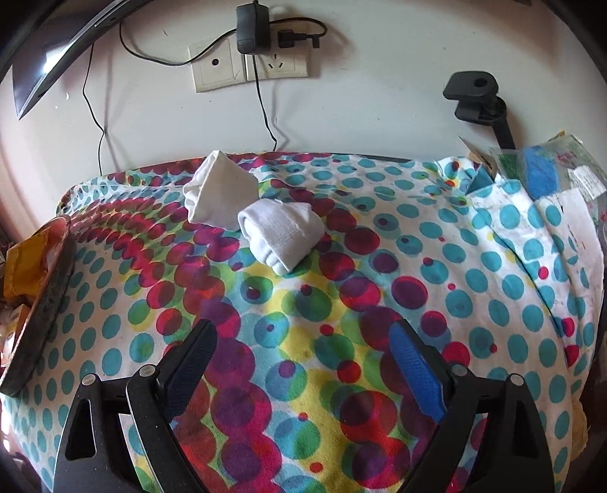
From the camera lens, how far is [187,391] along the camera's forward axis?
0.233 feet

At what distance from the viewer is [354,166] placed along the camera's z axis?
0.287 m

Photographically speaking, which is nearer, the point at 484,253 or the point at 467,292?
the point at 467,292

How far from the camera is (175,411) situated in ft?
0.198

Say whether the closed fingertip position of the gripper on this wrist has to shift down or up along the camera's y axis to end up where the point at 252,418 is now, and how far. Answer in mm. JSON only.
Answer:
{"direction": "down", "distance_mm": 52}

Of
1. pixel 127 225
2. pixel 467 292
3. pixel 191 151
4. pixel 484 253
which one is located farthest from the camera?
pixel 191 151

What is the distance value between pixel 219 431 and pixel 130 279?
0.160 m

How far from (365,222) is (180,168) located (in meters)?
0.287

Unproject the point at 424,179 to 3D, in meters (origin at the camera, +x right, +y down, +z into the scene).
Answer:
(0.155, -0.100, 0.257)

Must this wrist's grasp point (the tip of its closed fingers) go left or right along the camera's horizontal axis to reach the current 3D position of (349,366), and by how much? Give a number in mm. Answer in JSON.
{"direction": "right", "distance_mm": 26}

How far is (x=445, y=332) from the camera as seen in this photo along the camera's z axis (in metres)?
0.130

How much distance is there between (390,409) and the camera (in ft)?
0.334

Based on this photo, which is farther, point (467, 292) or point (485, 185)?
point (485, 185)

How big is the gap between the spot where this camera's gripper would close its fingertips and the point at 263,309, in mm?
37

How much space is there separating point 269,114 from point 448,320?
1.095 ft

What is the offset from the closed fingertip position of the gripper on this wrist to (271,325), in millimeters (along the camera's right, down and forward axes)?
(-21, 7, 16)

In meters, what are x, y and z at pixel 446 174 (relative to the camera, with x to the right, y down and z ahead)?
(0.197, -0.114, 0.262)

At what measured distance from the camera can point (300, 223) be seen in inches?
5.81

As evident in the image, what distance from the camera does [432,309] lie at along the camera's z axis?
143mm

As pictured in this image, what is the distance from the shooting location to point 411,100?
0.246 meters

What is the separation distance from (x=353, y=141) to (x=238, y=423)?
35.5cm

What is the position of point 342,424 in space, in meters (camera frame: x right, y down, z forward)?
(0.021, 0.088, 0.099)

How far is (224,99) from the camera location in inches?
10.84

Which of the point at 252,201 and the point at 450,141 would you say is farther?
the point at 450,141

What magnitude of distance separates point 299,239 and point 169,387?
11.4cm

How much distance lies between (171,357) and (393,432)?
0.377 feet

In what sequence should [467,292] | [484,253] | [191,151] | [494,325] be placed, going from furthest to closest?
1. [191,151]
2. [484,253]
3. [467,292]
4. [494,325]
